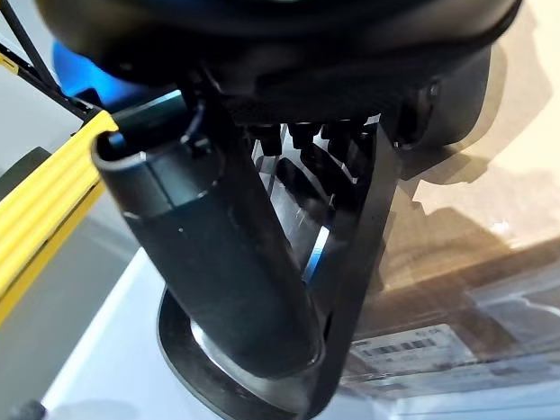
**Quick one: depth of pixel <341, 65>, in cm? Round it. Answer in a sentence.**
Pixel <341, 65> appears at a camera distance of 5 cm.

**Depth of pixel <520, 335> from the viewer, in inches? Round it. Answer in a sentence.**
From the viewpoint of this photo, pixel <520, 335> is 5 in away.

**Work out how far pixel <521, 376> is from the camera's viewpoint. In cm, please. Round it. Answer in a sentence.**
From where the picture was taken, pixel <521, 376> is about 17 cm away.

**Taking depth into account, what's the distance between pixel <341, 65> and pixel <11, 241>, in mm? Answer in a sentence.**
Pixel <11, 241> lies at a distance from pixel <341, 65> of about 338 mm.

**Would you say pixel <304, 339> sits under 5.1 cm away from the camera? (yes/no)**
No.

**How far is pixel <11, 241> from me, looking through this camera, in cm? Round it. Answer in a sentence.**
From the lens, pixel <11, 241> is about 25 cm away.

